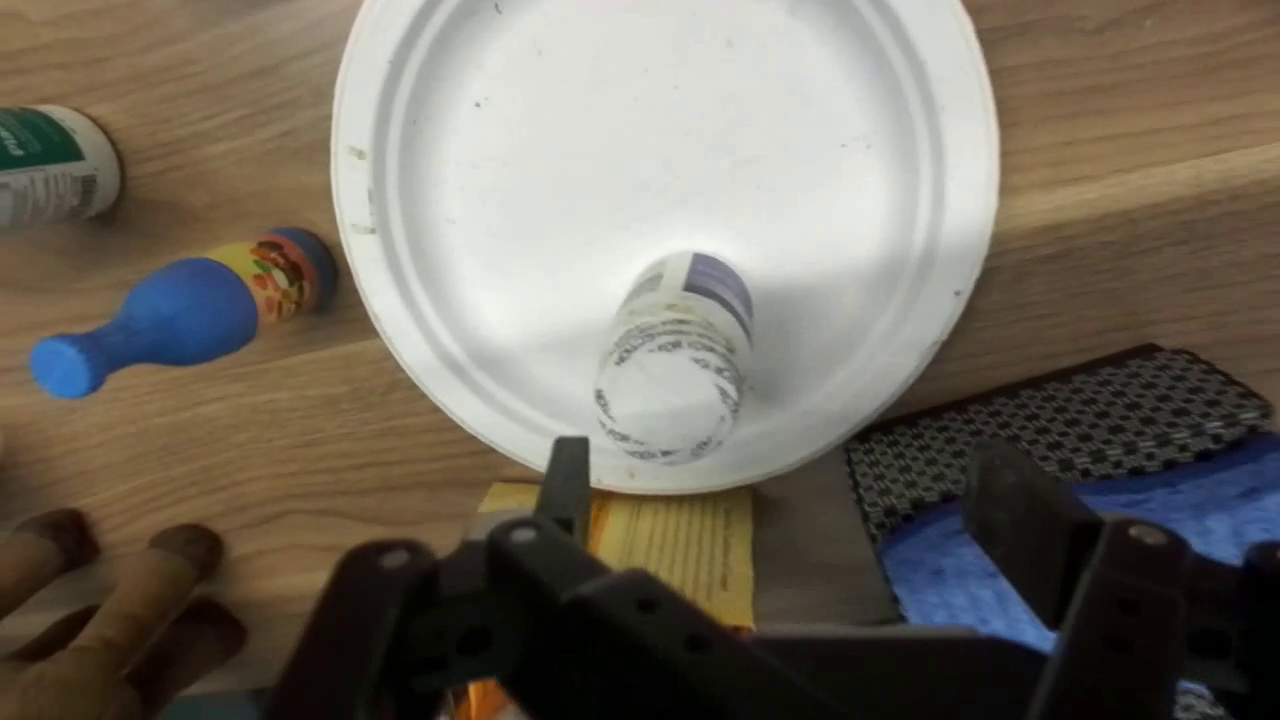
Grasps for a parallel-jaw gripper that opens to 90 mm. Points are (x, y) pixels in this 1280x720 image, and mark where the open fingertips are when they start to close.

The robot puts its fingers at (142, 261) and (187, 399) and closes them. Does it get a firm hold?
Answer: Yes

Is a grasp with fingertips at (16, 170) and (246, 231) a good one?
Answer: No

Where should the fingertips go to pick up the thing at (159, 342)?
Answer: [[110, 263], [200, 391]]

